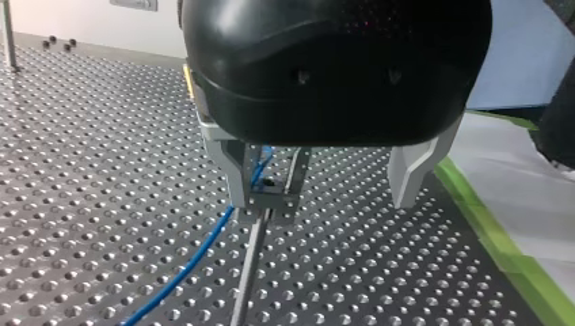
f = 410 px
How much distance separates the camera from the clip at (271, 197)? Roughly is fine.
8 inches
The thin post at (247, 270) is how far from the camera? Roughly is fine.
9 inches
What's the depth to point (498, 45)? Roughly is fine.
38 inches
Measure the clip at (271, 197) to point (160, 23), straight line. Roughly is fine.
33 inches
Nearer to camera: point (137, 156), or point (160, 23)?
Point (137, 156)
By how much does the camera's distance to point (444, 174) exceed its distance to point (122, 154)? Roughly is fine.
5 inches
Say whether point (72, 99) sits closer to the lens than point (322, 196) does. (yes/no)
No
